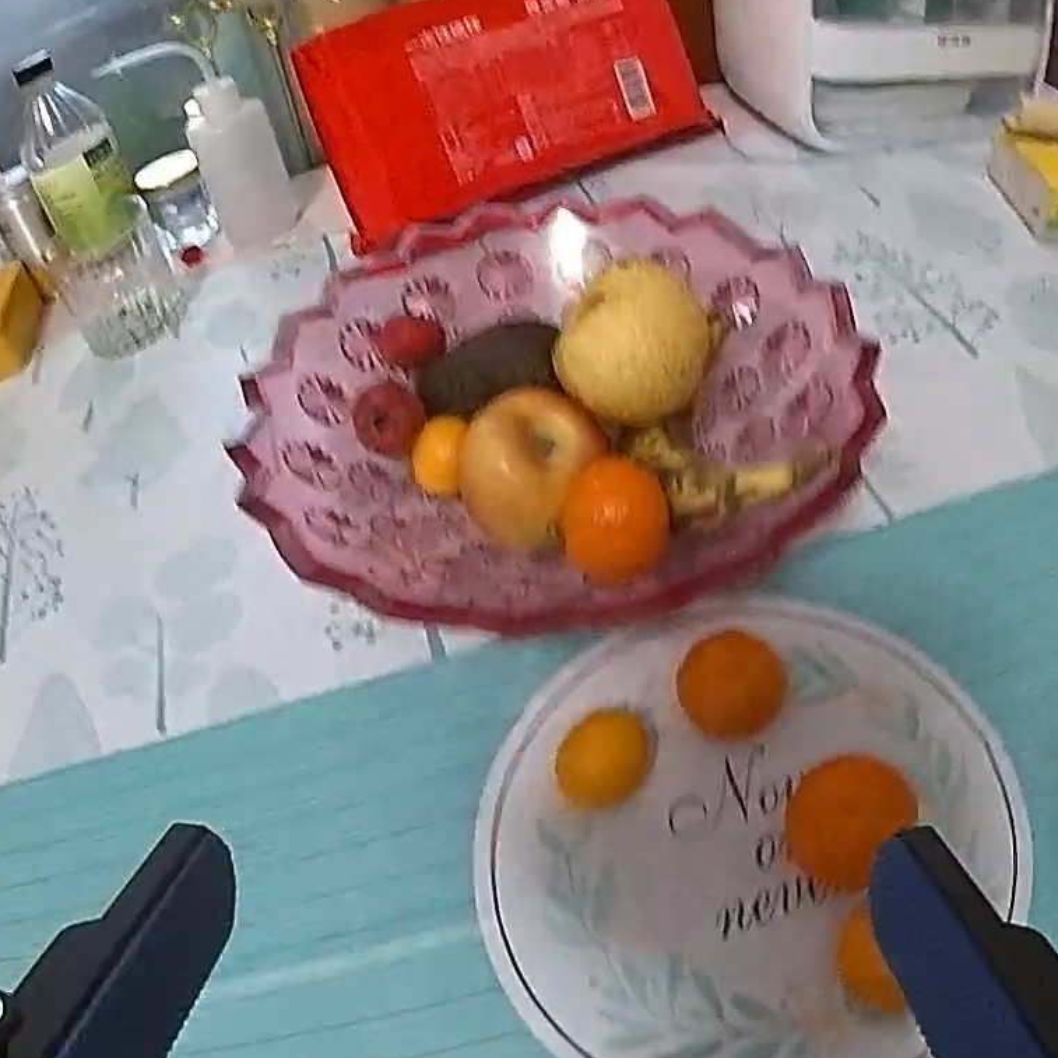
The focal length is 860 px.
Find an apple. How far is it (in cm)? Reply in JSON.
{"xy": [527, 468], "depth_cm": 33.2}
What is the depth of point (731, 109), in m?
0.626
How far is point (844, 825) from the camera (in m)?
0.260
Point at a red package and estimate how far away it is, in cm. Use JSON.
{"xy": [492, 77], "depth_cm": 48.6}
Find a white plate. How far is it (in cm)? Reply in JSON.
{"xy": [660, 1055], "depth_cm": 25.2}
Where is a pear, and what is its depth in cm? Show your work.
Location: (635, 343)
Endpoints: (566, 314), (706, 375)
Size in pixels = √((706 - 566)² + (375 - 314)²) = 153 px
True size ≈ 6.2 cm
Distance from the camera = focal length · true size / size in pixels = 860 · 6.2 / 153 = 34.8 cm
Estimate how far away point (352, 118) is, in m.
0.469
